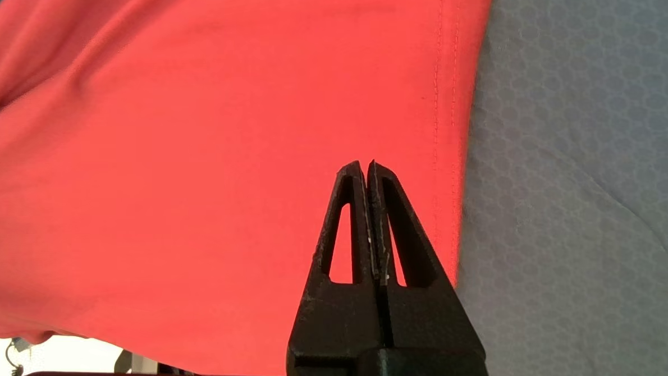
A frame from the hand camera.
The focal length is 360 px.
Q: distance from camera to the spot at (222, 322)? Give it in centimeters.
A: 23.4 cm.
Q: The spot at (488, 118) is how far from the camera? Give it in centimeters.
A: 17.4 cm.
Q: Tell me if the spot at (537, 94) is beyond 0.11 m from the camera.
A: Yes.
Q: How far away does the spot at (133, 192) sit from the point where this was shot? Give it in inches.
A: 9.3 in.
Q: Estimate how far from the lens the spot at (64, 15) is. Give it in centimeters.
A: 21.1 cm.
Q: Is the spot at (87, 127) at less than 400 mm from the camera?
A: Yes.
